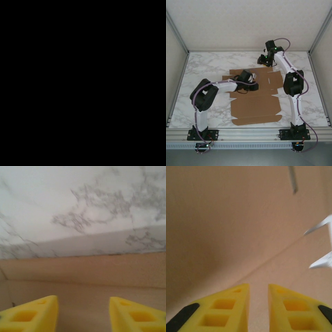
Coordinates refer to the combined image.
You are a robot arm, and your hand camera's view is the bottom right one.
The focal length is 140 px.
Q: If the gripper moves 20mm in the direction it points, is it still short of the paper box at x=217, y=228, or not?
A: Yes.
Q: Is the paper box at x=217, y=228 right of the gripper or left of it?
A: left
